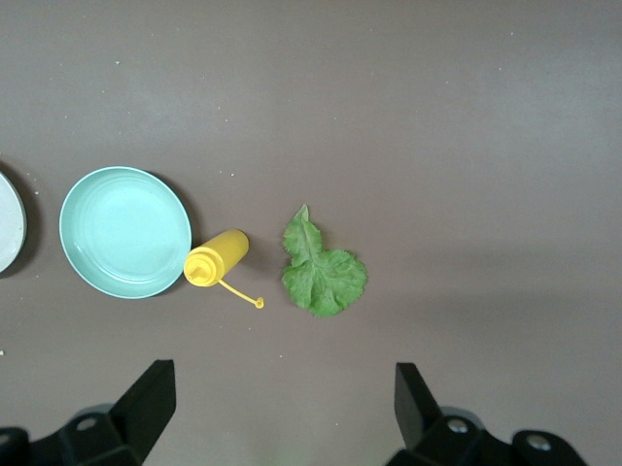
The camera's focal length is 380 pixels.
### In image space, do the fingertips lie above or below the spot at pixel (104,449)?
Above.

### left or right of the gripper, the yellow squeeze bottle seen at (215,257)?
left

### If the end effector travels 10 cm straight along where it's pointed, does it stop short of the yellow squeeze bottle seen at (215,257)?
Yes.

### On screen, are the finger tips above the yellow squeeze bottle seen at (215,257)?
No.

